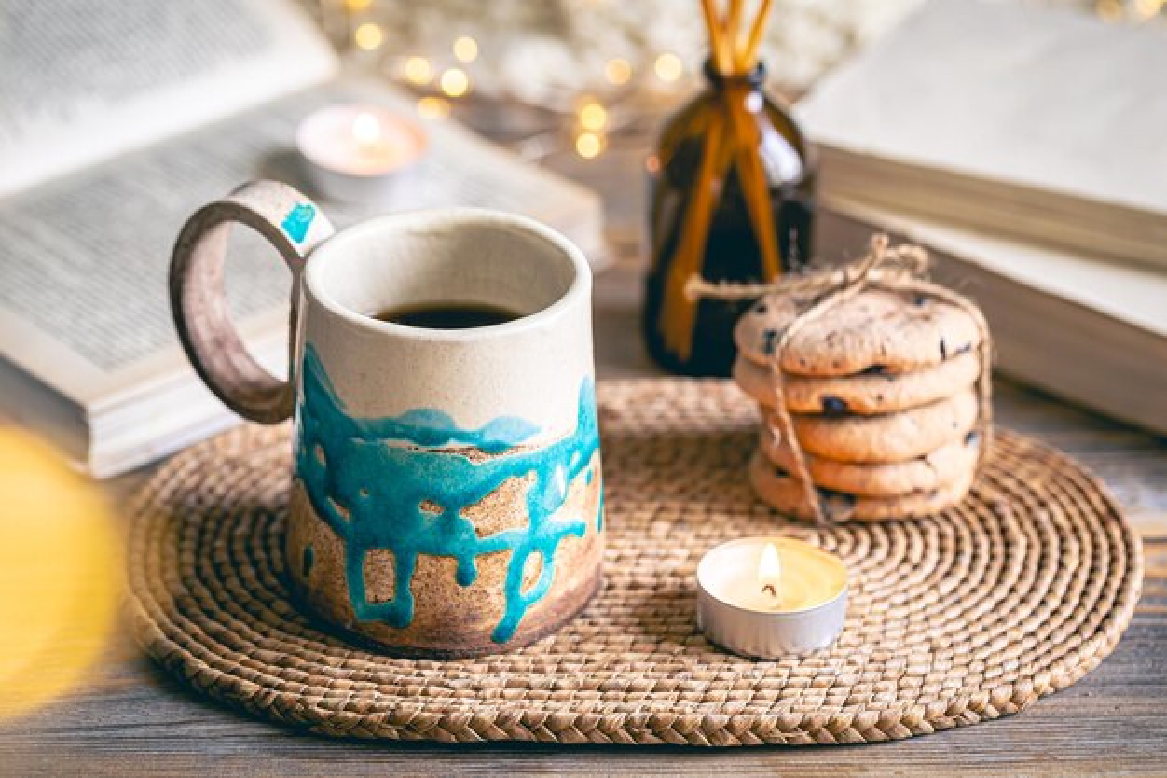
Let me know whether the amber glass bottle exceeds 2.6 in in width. No.
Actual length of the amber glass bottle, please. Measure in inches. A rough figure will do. ~4 in.
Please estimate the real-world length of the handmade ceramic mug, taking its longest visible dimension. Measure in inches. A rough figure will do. ~5 in.
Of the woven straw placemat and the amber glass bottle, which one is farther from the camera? The amber glass bottle.
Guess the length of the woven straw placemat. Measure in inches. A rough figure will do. ~10 in.
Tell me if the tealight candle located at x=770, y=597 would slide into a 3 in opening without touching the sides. Yes.
